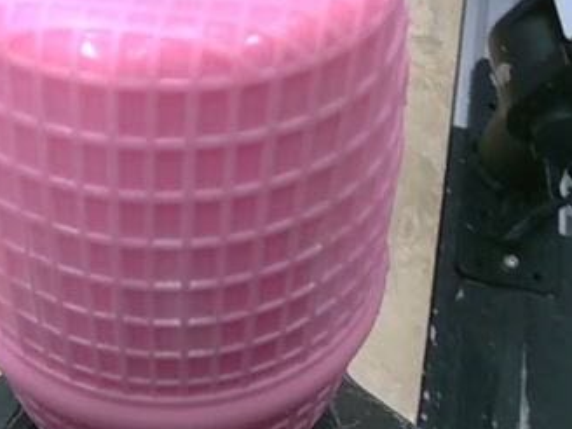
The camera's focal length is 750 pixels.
The point at 449,121 has a depth from the camera of 600 mm.
A straight line from the point at 435,13 to the point at 333,347 would be 625 mm long.
The point at 175,415 has a depth from the camera of 69 mm.
